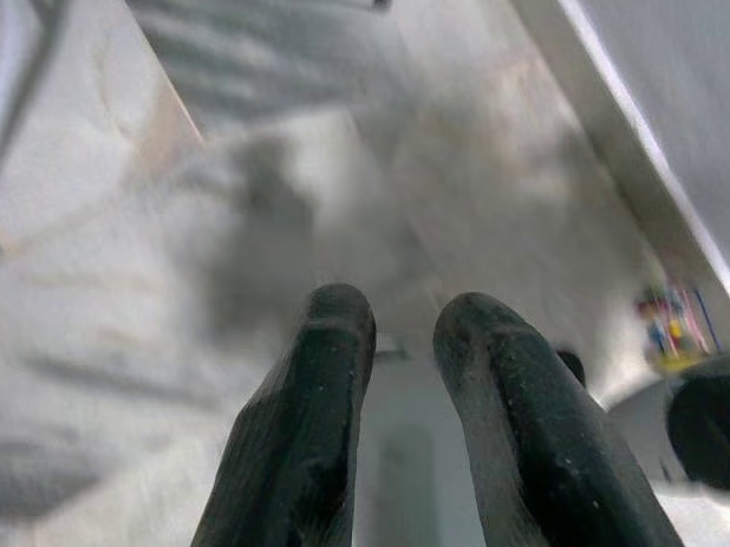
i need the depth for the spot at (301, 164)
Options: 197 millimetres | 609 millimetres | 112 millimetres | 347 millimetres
609 millimetres
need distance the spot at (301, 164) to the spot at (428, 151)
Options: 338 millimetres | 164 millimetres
164 millimetres
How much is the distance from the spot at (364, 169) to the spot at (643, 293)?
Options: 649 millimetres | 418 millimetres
418 millimetres
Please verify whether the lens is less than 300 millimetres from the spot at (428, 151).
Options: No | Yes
No
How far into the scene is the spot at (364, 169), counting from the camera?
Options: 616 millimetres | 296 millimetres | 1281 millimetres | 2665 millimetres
616 millimetres
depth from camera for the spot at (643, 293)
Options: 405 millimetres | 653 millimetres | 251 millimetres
653 millimetres
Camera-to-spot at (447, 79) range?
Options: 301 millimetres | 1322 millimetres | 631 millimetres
631 millimetres
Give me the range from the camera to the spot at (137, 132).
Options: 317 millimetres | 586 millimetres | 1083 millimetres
586 millimetres
